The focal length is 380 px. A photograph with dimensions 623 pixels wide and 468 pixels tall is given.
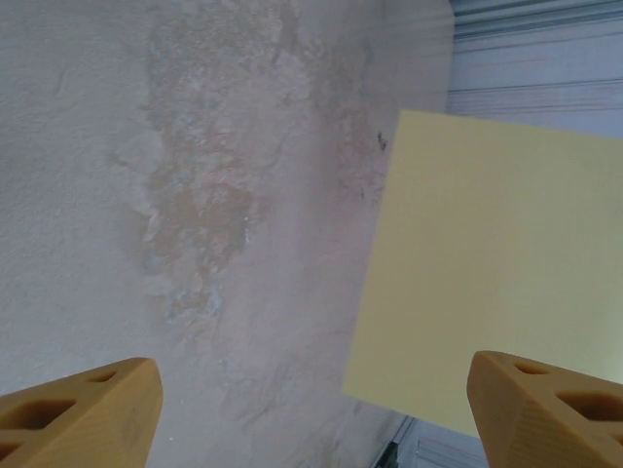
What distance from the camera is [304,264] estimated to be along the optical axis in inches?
11.82

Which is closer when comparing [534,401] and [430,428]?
[534,401]

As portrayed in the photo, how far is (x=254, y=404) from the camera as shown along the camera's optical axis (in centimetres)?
26.1

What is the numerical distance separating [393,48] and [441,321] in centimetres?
31.8

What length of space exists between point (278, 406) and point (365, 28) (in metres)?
0.336

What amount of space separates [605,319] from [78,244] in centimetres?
27.8

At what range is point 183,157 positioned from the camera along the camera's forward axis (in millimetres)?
185

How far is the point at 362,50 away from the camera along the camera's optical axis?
350 millimetres

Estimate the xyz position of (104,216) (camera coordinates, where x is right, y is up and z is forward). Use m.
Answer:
(-0.082, 0.006, 0.153)

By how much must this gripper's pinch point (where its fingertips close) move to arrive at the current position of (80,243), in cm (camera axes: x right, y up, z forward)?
(-8.9, 3.0, 5.2)

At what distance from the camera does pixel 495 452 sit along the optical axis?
0.083 m

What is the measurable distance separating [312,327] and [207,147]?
0.611 ft

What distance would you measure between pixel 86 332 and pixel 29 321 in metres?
0.023

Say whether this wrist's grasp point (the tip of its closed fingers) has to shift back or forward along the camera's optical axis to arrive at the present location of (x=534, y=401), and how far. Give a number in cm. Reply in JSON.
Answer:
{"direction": "back", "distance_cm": 2.6}

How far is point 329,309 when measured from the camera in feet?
1.148

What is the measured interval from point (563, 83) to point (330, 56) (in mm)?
556

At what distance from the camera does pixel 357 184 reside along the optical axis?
37.3cm

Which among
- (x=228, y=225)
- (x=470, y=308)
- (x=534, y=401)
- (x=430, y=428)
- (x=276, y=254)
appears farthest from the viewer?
(x=430, y=428)

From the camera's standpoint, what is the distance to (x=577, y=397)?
0.232 feet

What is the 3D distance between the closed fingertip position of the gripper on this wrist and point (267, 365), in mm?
188

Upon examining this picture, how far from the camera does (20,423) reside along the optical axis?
0.070 meters

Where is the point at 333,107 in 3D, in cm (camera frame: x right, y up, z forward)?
(2.1, 10.2, 31.3)

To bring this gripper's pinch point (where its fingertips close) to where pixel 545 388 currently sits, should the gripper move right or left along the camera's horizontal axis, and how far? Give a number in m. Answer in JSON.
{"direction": "right", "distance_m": 0.044}

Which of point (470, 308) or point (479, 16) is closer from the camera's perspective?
point (470, 308)

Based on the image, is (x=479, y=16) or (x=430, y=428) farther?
(x=430, y=428)

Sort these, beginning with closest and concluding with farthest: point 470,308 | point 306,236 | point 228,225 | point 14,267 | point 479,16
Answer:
1. point 14,267
2. point 228,225
3. point 470,308
4. point 306,236
5. point 479,16

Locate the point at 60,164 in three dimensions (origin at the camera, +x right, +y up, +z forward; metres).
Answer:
(-0.090, 0.024, 0.136)
